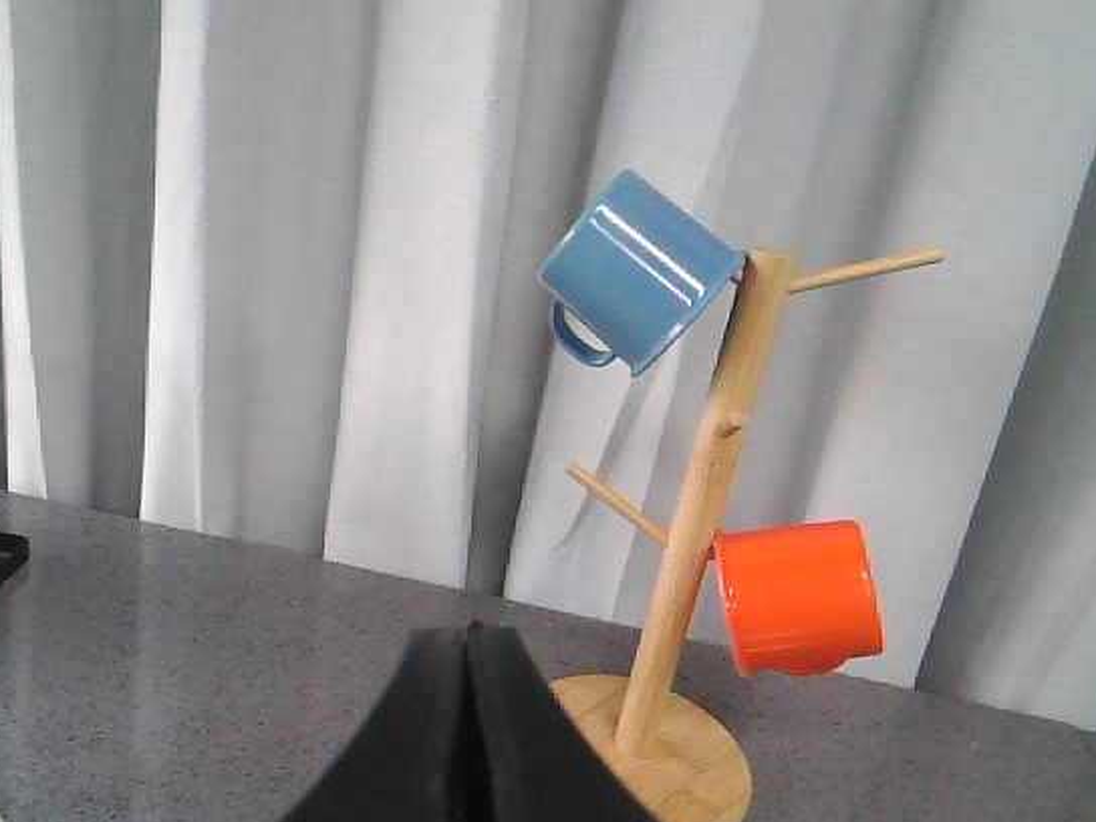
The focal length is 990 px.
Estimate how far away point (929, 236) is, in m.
0.554
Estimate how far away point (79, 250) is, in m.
0.662
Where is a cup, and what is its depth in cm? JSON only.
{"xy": [639, 266], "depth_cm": 42.9}
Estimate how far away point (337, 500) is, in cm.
70.5
